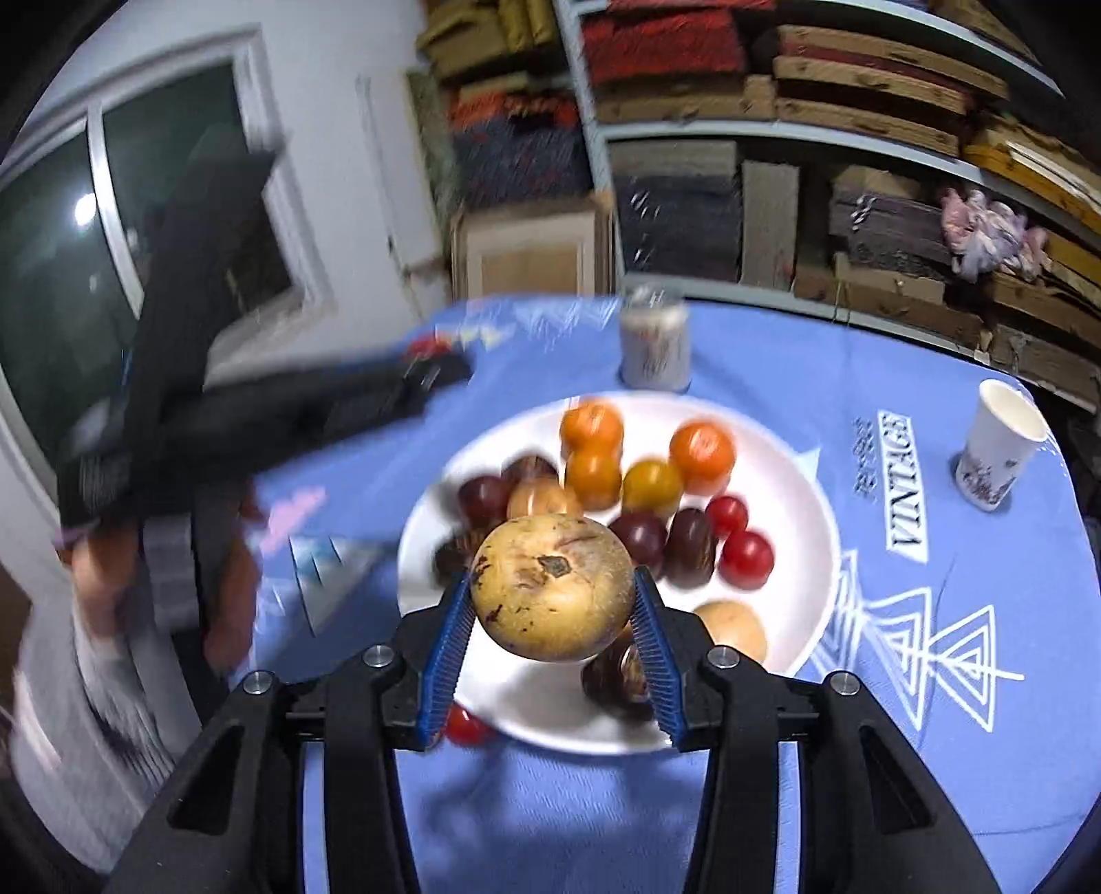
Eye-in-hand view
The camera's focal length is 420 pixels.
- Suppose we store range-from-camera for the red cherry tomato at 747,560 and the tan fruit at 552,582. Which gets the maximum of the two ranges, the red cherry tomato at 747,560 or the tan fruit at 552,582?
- The red cherry tomato.
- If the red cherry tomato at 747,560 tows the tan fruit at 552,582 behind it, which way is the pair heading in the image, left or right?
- Right.
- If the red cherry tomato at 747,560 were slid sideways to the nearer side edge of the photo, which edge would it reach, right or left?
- Right.
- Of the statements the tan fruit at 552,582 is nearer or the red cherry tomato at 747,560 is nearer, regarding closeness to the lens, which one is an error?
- The red cherry tomato is nearer.
